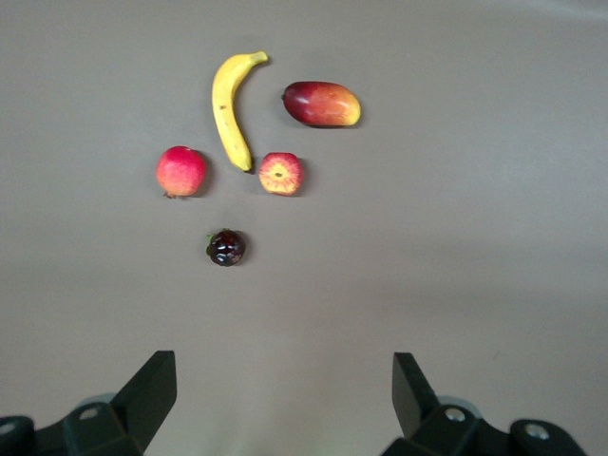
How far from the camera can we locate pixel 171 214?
2.108 feet

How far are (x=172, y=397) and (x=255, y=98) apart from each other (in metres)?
0.54

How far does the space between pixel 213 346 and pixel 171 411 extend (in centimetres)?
15.9

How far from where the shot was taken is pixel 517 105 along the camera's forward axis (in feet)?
1.92

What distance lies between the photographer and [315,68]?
59.8 cm

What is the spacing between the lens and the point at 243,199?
0.63m

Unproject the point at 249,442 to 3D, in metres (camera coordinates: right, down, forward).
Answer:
(-0.109, 0.396, 0.689)

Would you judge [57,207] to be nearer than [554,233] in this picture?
No

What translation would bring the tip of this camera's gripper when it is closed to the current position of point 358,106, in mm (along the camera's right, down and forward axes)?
(90, -256, 405)

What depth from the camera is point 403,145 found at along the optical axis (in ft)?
1.99

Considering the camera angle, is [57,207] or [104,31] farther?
[57,207]

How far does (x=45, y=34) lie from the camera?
61.7cm

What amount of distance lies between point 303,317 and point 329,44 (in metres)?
0.46

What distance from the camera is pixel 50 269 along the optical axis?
2.192ft

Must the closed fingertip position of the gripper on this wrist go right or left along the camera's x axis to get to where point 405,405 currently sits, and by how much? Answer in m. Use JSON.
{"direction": "right", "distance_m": 0.046}

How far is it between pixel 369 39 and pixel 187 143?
1.130 feet

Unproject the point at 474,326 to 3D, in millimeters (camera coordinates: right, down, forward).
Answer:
(290, 163, 633)

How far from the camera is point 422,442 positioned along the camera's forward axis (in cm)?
8.8

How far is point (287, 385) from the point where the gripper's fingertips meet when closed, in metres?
0.55

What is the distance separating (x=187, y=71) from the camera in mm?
611

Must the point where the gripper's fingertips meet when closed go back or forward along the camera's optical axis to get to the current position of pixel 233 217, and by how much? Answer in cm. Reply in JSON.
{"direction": "forward", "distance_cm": 47.3}

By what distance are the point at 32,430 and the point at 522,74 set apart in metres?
0.71

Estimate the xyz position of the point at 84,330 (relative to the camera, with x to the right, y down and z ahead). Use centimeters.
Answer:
(-41.5, 18.3, 68.0)

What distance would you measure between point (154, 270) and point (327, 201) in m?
0.33

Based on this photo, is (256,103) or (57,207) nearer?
(256,103)
